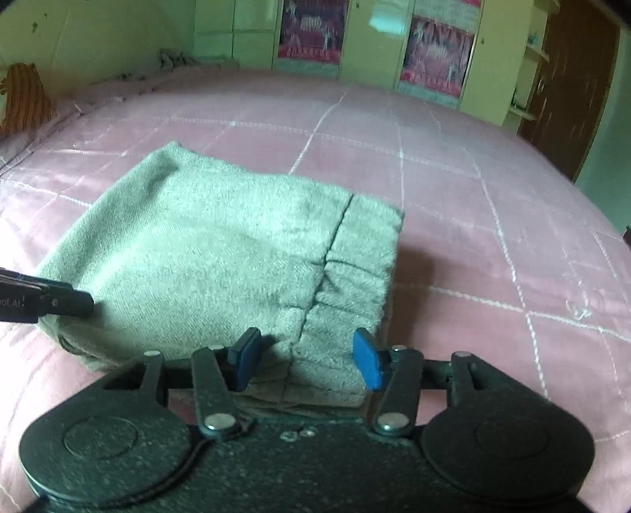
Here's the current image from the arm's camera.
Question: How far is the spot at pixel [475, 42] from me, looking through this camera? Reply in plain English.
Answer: The spot at pixel [475, 42] appears at a camera distance of 1112 millimeters.

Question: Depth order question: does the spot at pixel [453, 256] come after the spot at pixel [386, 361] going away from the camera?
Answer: yes

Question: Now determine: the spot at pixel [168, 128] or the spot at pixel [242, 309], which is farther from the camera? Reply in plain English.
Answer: Between the spot at pixel [168, 128] and the spot at pixel [242, 309], the object deeper in the scene is the spot at pixel [168, 128].

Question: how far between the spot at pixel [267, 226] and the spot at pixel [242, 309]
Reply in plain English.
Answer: The direct distance between the spot at pixel [267, 226] and the spot at pixel [242, 309] works out to 84 millimeters.

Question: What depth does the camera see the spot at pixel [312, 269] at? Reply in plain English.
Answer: From where the picture was taken, the spot at pixel [312, 269] is about 172 millimeters away.

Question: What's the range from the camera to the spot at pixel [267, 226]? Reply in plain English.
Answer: Seen from the camera, the spot at pixel [267, 226] lies at a depth of 225 millimeters.

